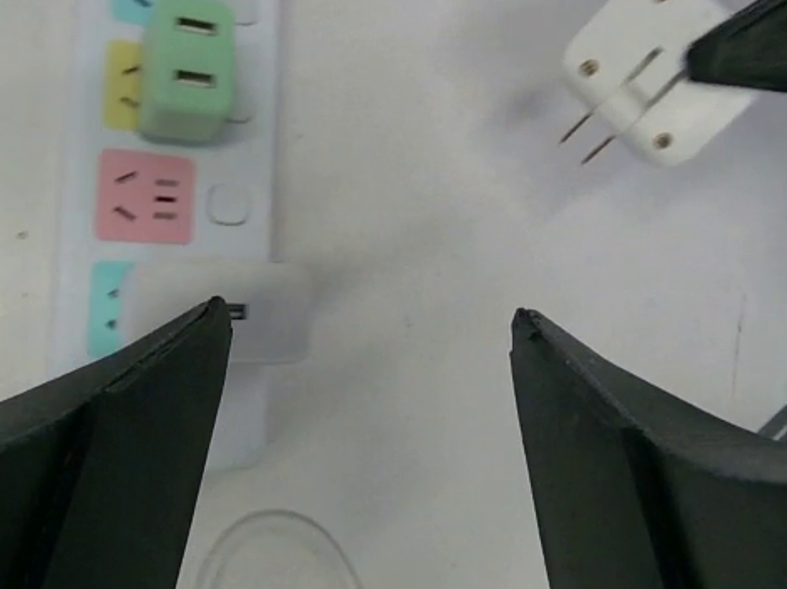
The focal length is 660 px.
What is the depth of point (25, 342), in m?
0.245
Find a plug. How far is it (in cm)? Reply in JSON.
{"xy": [647, 89], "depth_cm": 25.3}
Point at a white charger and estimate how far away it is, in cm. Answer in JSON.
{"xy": [273, 312], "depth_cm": 20.7}
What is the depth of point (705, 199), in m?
0.439
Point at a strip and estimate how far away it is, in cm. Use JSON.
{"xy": [252, 56], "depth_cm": 27.0}
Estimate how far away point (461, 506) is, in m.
0.325
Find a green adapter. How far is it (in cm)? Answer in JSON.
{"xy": [190, 69], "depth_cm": 21.8}
